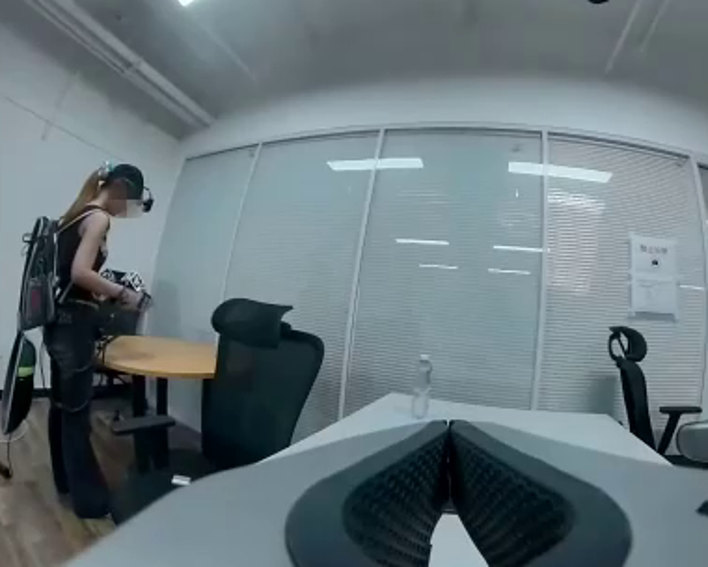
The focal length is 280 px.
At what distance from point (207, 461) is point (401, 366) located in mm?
1024

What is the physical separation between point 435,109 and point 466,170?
1.867 ft

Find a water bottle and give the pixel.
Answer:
[422,385]

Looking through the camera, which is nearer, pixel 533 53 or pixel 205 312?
pixel 533 53

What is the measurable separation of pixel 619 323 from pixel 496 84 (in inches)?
69.78

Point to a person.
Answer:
(86, 318)

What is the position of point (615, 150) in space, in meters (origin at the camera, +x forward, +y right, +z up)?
(1.139, 1.537, 0.875)

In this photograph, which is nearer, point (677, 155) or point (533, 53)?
point (677, 155)

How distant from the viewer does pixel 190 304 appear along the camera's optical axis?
7.728 feet

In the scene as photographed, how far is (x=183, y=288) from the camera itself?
7.984 feet

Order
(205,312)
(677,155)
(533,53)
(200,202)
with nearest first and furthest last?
1. (677,155)
2. (533,53)
3. (205,312)
4. (200,202)

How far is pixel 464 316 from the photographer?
140.4 cm

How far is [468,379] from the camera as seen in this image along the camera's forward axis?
1.342 metres

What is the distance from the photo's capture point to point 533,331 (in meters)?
1.231

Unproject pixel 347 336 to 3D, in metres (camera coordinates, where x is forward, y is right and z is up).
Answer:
(1.678, -0.044, -0.312)

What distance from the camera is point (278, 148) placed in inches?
87.53

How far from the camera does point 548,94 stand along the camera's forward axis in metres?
1.375

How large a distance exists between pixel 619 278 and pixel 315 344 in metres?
1.542

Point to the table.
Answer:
(166, 357)

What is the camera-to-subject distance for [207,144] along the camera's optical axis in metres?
2.681
